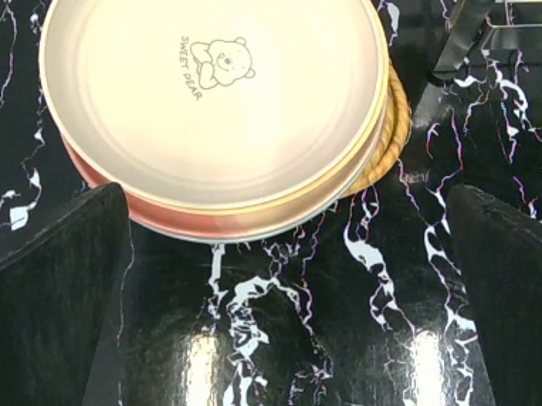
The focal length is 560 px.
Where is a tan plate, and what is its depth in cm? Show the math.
Position in the image: (213, 61)
Endpoints: (40, 62), (386, 62)
Span in the image = 386 - 40 = 346 px
Real span ≈ 19.7 cm
Distance from the camera = focal length × real span / span in the image = 560 × 19.7 / 346 = 31.9 cm
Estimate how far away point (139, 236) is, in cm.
38.2
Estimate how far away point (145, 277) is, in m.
0.37
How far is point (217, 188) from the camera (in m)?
0.30
